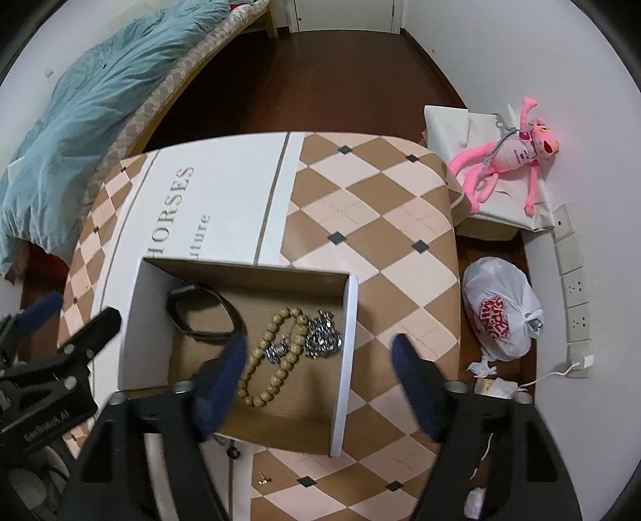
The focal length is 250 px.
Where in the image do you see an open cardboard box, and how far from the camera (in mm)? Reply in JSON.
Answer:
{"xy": [224, 364], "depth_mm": 84}

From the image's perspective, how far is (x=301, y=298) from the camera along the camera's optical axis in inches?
8.68

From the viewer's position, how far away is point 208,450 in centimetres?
18.3

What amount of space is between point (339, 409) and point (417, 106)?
1.270 m

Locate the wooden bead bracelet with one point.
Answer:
(272,360)

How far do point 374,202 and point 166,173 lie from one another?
0.967 ft

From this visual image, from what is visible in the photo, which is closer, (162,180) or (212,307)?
(212,307)

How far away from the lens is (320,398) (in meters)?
0.196

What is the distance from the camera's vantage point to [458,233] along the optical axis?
0.611 metres

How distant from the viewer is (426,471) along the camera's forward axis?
0.164 metres

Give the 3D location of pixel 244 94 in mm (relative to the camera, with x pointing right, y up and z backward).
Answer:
(-389, 940, -1014)

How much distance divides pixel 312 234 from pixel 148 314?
0.175 metres

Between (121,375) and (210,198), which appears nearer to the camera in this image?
(121,375)

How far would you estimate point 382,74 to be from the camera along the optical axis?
40.23 inches

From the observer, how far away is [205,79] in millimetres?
1132

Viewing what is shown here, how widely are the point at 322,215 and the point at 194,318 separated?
167 mm

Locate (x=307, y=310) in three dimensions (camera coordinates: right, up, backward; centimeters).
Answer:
(-1.0, -3.3, -21.8)

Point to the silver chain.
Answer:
(322, 334)

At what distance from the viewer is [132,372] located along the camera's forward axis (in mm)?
154

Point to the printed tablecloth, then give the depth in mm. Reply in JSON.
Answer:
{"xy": [360, 200], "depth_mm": 251}

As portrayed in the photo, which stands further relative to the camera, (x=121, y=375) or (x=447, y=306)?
(x=447, y=306)
